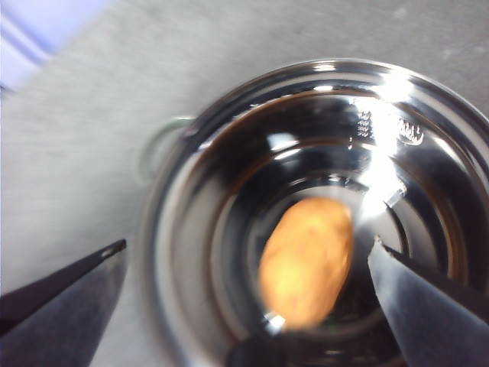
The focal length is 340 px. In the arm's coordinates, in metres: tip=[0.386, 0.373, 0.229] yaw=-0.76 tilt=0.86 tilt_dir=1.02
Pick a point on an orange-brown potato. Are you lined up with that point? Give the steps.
Orange-brown potato: at (306, 261)
Spot straight below the gripper: (286, 292)
Error right in the picture ≈ 0.015 m
Error up in the picture ≈ 0.019 m
Picture right, in the arm's axes = (cos(yaw), sin(yaw)) = (cos(-0.76), sin(-0.76)) = (0.725, -0.689)
Picture up, in the arm's axes = (-sin(yaw), cos(yaw)) = (0.689, 0.725)
Move = error right × picture right + error up × picture up = 0.015 × (0.725, -0.689) + 0.019 × (0.689, 0.725) = (0.024, 0.003) m
Goal = tip + move = (0.386, 0.373) + (0.024, 0.003) = (0.410, 0.376) m
Distance to move = √(0.024² + 0.003²) = 0.024 m
Lined up (within 0.02 m)? 0.024 ≥ 0.02, so no
